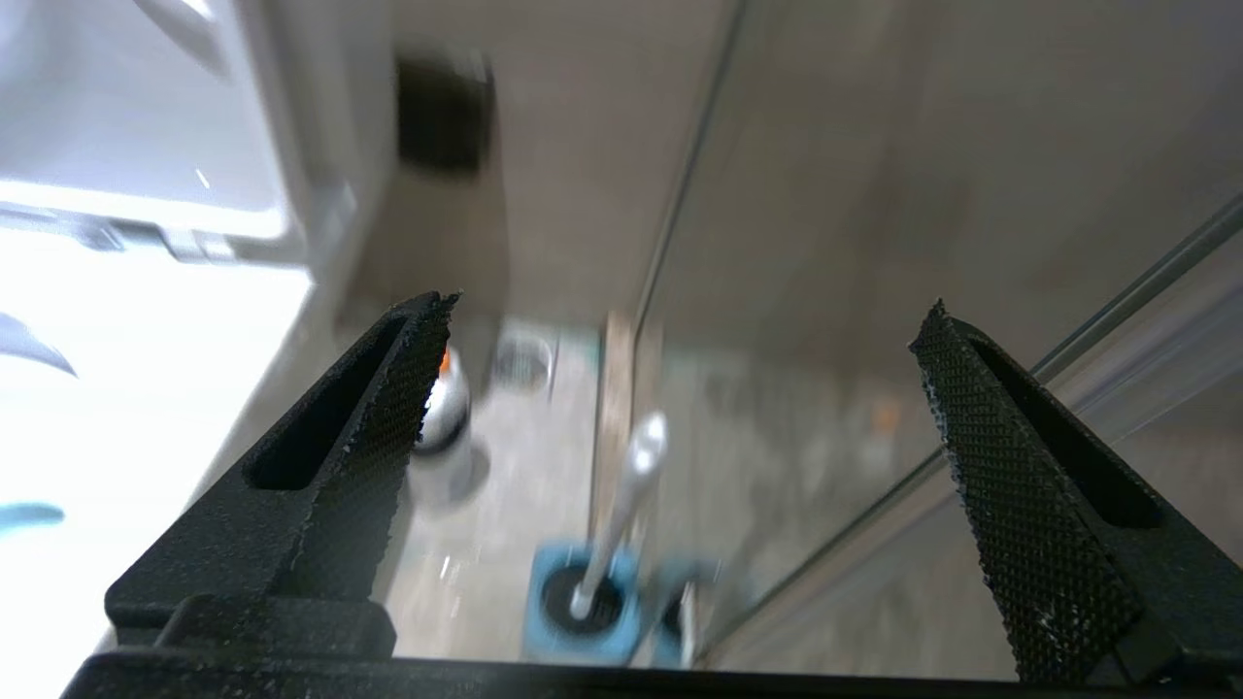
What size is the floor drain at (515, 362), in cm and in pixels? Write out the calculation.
Real span ≈ 8.2 cm
Edge pixels: (494, 359), (549, 367)
Span in the image = √((549 − 494)² + (367 − 359)²) = 56 px
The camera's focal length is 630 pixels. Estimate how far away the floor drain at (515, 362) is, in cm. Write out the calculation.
Depth = focal length × real span / span in the image = 630 × 8.2 / 56 = 92.2 cm
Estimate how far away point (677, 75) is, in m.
0.649
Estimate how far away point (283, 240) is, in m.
0.417
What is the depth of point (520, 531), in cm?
77.7
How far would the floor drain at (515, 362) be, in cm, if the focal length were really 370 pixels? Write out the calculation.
Depth = focal length × real span / span in the image = 370 × 8.2 / 56 = 54.2 cm
